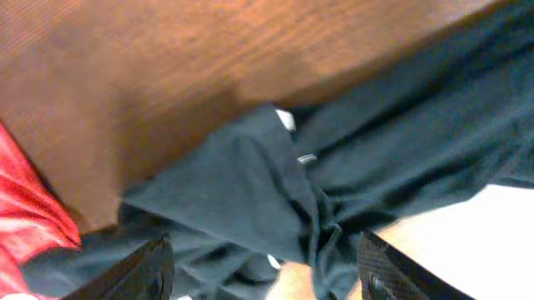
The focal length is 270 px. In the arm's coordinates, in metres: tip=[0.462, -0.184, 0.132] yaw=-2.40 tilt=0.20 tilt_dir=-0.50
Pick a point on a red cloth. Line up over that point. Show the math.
Red cloth: pixel (37, 226)
Spot straight below the gripper: (277, 153)
Error right in the image ≈ -0.222 m
Error up in the image ≈ -0.078 m
Image right, in the arm's axes = (cos(yaw), sin(yaw)) = (cos(-2.40), sin(-2.40)) = (-0.737, -0.675)
Image up, in the arm's axes = (-sin(yaw), cos(yaw)) = (0.675, -0.737)
Move = error right * image right + error up * image up = -0.222 * (-0.737, -0.675) + (-0.078) * (0.675, -0.737) = (0.111, 0.207) m
Target = tip + move = (0.462, -0.184) + (0.111, 0.207) = (0.573, 0.023) m
Length of the move = sqrt(0.111^2 + 0.207^2) = 0.235 m
Lined up before moving (within 0.02 m)? 0.235 >= 0.02, so no
